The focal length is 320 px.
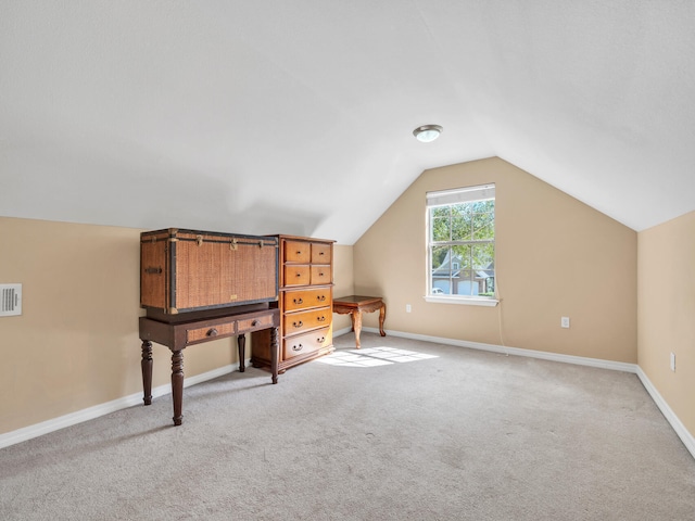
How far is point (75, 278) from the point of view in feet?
7.12

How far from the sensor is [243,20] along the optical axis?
59.6 inches

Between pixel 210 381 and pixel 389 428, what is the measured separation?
1722 millimetres

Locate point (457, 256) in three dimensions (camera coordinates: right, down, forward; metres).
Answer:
(1.44, -0.05, 4.18)

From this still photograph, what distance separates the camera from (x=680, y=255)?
2016 millimetres

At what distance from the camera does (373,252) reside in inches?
189

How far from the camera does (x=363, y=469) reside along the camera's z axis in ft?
5.54

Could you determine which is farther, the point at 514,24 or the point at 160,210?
the point at 160,210

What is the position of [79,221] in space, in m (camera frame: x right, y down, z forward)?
(-1.84, -0.26, 2.19)

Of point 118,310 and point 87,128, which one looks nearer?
point 87,128

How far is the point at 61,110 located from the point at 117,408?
201 cm

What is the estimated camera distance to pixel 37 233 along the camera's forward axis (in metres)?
2.02

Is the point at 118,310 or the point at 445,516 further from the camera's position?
the point at 118,310

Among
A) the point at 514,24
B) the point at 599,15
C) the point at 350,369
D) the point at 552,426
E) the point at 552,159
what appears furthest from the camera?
the point at 350,369

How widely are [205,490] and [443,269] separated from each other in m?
3.53

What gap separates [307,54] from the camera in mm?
1772

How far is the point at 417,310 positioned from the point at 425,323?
199mm

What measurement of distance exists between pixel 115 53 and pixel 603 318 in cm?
435

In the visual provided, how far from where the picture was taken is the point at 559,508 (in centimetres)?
142

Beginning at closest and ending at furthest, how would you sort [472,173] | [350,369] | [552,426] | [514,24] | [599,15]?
[599,15] → [514,24] → [552,426] → [350,369] → [472,173]

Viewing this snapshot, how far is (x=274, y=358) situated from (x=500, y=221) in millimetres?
2964

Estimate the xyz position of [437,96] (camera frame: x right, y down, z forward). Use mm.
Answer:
(639, -1173, 2275)

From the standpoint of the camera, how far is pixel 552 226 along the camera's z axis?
348cm
